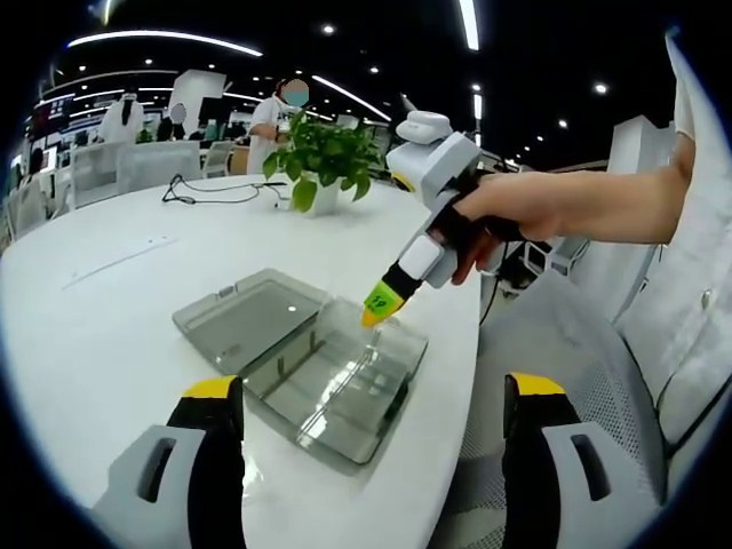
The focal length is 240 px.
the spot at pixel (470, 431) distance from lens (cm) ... 20.4
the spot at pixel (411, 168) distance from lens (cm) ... 18.2
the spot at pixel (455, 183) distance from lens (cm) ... 17.2
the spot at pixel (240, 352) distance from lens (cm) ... 18.9
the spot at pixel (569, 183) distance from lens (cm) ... 13.4
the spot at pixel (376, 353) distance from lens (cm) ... 27.0
